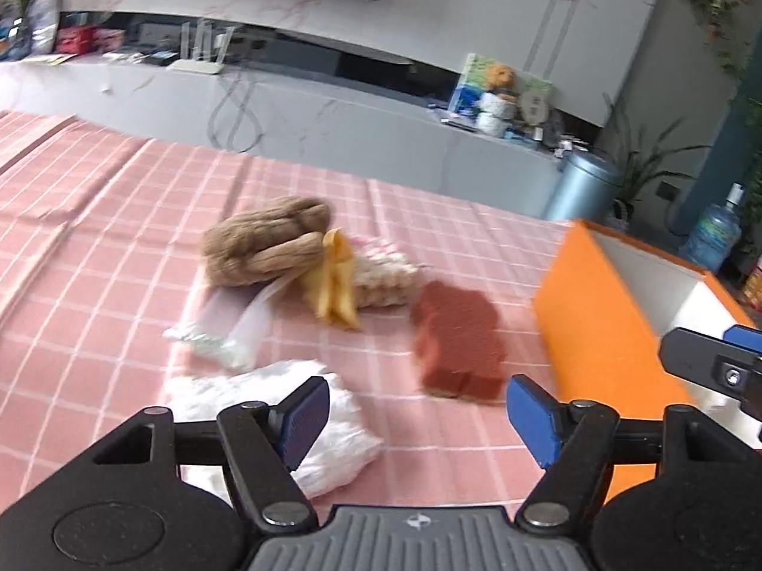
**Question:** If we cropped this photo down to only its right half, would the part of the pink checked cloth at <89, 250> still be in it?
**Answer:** no

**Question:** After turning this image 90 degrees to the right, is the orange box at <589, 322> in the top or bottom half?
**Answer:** bottom

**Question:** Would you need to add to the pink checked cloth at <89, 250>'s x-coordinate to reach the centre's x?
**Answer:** yes

